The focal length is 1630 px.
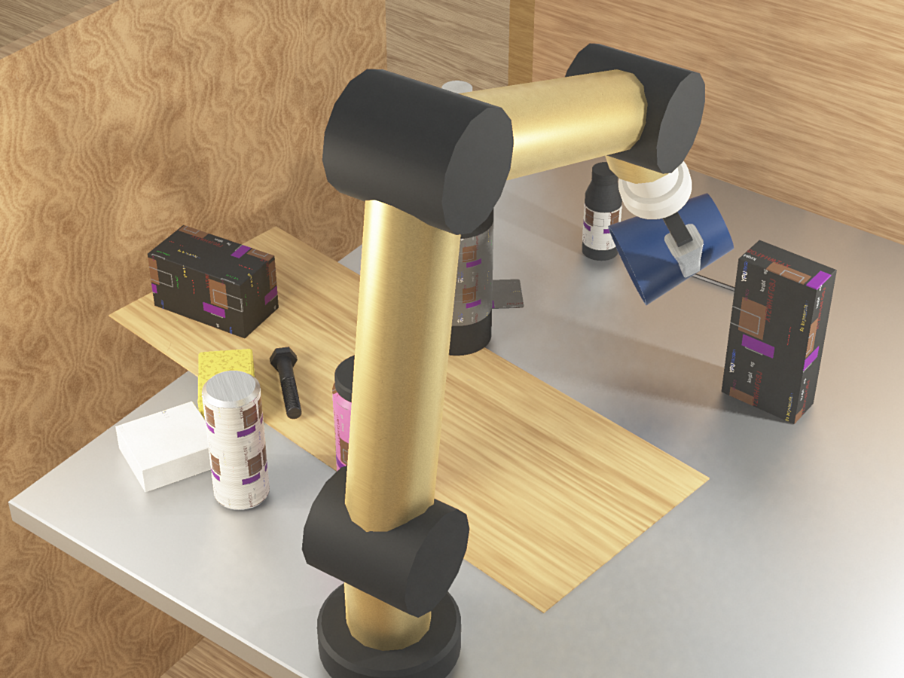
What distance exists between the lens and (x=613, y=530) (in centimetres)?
153.1

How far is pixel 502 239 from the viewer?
75.51 inches

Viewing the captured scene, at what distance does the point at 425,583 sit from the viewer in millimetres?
1310

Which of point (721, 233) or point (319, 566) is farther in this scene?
point (721, 233)

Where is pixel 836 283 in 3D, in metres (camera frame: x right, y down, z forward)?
(0.435, -0.063, 1.848)

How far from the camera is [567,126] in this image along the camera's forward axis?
1291 mm

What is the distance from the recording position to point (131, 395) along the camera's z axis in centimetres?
209.8

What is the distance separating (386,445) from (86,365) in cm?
85.2

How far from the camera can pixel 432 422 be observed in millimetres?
1256

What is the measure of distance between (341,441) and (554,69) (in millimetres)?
756

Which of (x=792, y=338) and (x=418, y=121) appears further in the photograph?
(x=792, y=338)

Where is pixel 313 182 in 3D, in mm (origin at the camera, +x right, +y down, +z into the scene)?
(-192, -216, 2256)

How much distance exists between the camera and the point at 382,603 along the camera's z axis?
133.4 centimetres

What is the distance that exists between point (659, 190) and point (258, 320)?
1.581 ft

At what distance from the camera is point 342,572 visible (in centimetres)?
131.9

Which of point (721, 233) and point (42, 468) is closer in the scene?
point (721, 233)

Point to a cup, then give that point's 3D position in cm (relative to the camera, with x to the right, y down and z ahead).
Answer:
(655, 251), at (20.4, -8.7, 163.8)

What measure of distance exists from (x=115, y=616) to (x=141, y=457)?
0.747 m

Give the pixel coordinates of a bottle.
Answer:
(601,213)
